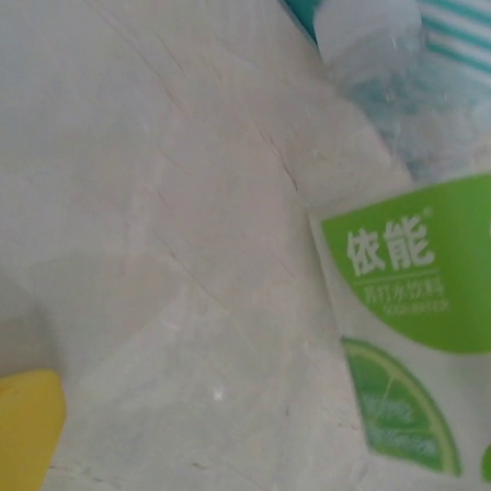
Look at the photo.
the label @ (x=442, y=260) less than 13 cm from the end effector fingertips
Yep.
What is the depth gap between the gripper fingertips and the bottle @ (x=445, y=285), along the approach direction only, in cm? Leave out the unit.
2.8
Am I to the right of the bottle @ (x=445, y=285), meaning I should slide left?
Nope.
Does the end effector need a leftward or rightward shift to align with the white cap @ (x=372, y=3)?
right
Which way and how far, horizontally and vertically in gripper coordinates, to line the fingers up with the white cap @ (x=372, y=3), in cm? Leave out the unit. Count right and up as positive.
3.1, 7.7
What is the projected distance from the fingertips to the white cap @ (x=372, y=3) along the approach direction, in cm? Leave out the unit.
8.7
